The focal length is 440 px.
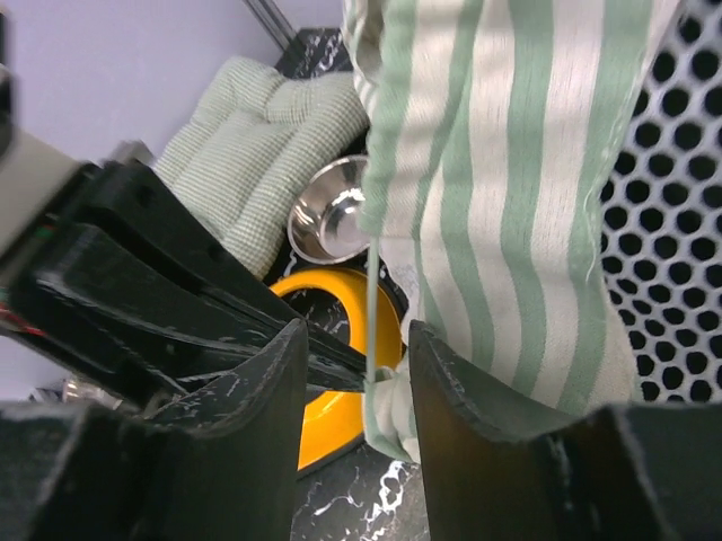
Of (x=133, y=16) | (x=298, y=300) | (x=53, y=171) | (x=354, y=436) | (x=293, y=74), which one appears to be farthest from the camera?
(x=293, y=74)

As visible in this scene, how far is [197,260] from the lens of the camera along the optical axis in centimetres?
16.2

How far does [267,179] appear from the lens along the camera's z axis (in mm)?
546

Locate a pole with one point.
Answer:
(370,304)

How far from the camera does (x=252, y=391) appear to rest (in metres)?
0.087

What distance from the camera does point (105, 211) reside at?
5.57 inches

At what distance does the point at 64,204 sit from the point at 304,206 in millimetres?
389

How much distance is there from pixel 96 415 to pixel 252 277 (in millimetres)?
141

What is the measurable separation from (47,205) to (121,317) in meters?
0.045

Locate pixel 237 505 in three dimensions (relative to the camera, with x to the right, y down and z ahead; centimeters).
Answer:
(-1.9, 3.5, 6.6)

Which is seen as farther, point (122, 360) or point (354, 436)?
point (354, 436)

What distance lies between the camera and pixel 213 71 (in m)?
0.737

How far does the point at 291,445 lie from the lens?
0.109 metres

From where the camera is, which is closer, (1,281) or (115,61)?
(1,281)

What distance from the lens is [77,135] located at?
2.048 feet

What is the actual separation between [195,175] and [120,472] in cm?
64.4

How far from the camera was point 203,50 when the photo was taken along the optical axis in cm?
71.2

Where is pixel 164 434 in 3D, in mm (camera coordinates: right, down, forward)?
(-19, 15, 42)
